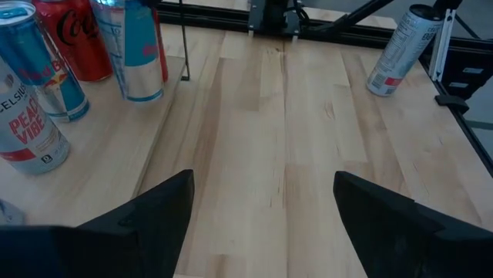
which way from the jaws is the white can seen at (33, 142) in the image, right or left?
Answer:
Left.
Tell me if the fingertips are on the left or right side of the red can seen at (65, 15) as seen in the image.
Answer:
Right.
Within the camera frame, is the red can seen at (65, 15) situated up or down from the white can seen at (33, 142)?
Answer:
Up.
